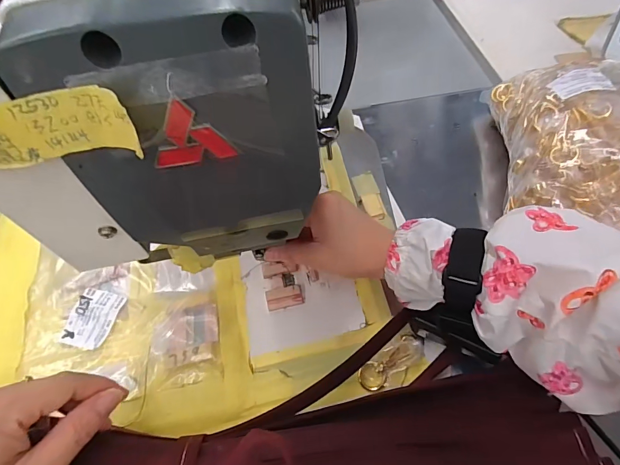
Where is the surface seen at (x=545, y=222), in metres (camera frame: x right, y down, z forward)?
(0.156, -0.007, 0.232)

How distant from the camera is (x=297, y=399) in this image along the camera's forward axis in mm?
262

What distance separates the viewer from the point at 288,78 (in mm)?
155

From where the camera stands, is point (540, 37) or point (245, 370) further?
point (540, 37)

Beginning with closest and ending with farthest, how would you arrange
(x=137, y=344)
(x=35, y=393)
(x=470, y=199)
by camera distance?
(x=35, y=393) → (x=137, y=344) → (x=470, y=199)

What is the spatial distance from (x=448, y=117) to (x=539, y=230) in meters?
0.264

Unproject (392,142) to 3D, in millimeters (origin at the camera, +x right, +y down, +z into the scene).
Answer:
(100, -107, 441)

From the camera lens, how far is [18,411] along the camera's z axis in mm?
201

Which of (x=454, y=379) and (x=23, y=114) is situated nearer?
(x=23, y=114)

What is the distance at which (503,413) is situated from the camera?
0.267m

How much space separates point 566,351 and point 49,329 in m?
0.405

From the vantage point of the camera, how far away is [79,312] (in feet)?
1.157

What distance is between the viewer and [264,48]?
5.72 inches

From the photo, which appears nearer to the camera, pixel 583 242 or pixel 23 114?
pixel 23 114

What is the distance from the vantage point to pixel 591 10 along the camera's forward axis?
0.556m

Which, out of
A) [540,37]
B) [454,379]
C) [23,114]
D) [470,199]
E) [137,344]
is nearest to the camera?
[23,114]

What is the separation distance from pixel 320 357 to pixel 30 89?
0.841ft

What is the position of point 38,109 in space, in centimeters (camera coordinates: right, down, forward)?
(-9.8, -4.5, 14.8)

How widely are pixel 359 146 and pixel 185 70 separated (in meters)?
0.308

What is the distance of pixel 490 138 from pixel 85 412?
46.9 cm

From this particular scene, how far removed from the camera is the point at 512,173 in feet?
1.152

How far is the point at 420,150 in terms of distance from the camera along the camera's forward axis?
432mm

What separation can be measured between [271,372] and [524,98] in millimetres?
363
